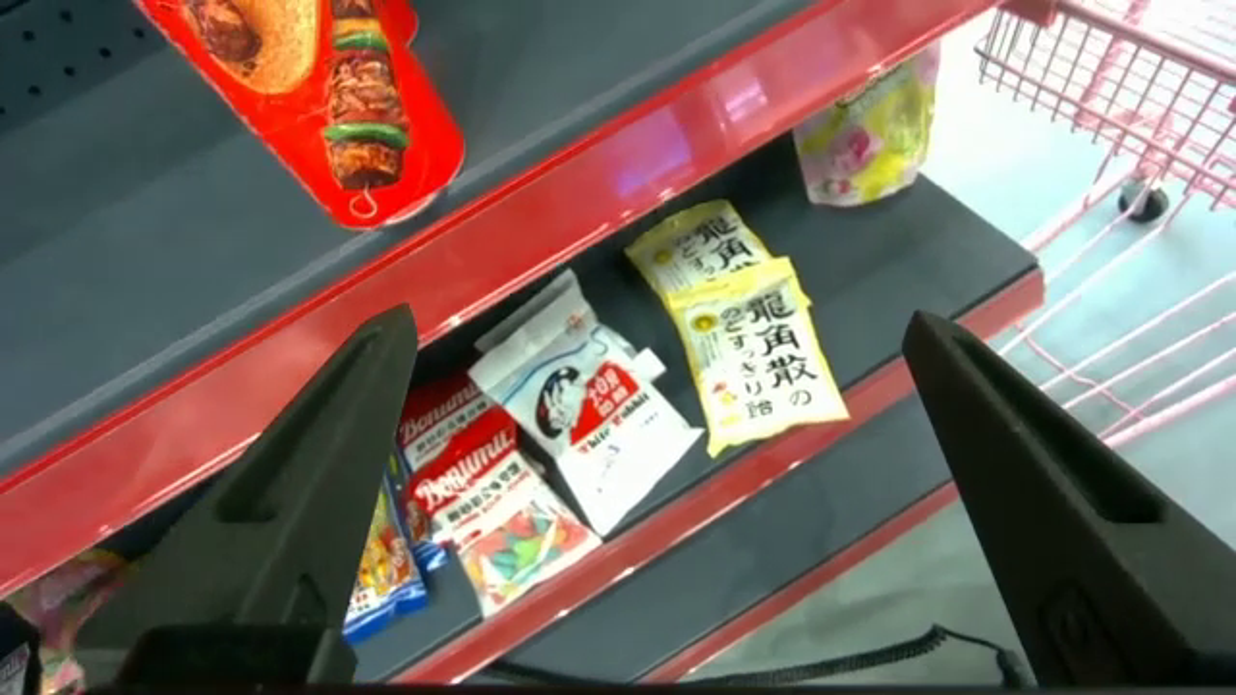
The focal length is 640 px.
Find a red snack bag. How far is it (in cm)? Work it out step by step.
Pixel: (522, 539)
Edges: (448, 449), (544, 580)
Size in the image = √((544 - 448)² + (580 - 449)²) = 162 px
Real size ≈ 16.0 cm
Depth = focal length · real size / size in the image = 640 · 16.0 / 162 = 63.2 cm
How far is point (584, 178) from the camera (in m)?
0.262
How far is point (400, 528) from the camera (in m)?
0.632
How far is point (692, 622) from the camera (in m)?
0.929
